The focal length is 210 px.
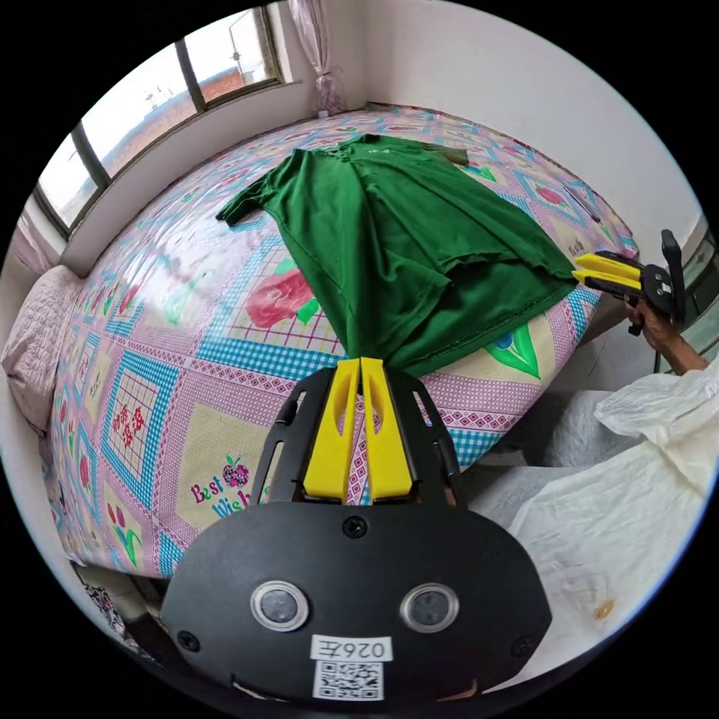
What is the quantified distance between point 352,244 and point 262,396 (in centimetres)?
22.4

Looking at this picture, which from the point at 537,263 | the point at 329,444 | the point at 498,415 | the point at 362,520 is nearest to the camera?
the point at 362,520

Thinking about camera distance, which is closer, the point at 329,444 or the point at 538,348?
the point at 329,444

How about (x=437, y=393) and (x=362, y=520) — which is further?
(x=437, y=393)

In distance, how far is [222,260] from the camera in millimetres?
320

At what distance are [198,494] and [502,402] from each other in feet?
1.316

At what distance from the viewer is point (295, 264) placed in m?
0.287

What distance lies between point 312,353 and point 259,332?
8.4 centimetres

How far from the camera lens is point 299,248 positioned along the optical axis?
28.6 centimetres

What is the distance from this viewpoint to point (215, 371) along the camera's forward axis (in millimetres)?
241

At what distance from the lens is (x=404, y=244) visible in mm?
281

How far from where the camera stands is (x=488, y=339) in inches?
9.27

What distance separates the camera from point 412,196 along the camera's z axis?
32.2 centimetres

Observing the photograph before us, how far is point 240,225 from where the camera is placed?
359 mm

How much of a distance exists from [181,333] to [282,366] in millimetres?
218

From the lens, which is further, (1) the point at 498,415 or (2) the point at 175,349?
(2) the point at 175,349

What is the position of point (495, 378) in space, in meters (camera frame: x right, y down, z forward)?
(0.160, 0.016, 0.223)

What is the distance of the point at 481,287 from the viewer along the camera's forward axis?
254 mm

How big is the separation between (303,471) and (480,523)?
5.9 centimetres

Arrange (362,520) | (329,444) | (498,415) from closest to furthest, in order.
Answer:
(362,520) → (329,444) → (498,415)

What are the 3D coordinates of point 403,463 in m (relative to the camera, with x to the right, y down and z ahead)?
(0.015, 0.035, 0.069)

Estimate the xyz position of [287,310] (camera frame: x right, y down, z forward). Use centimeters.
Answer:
(-9.7, -7.2, 26.0)

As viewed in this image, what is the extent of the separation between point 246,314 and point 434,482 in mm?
297
